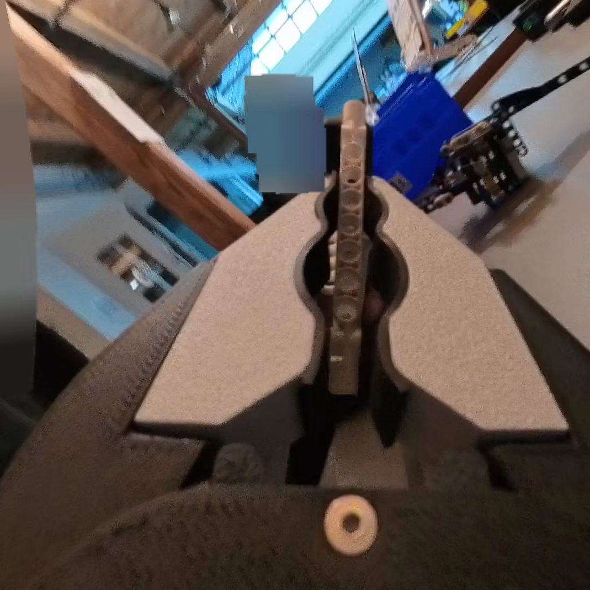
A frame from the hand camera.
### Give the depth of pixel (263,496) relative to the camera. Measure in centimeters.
Around 5.8 cm.

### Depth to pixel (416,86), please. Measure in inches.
I'd say 20.4 in.

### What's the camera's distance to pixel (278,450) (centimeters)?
The depth is 8.1 cm.

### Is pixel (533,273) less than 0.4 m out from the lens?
Yes.

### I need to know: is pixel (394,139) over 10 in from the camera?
Yes.

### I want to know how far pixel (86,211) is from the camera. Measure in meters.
Close to 5.163 m.

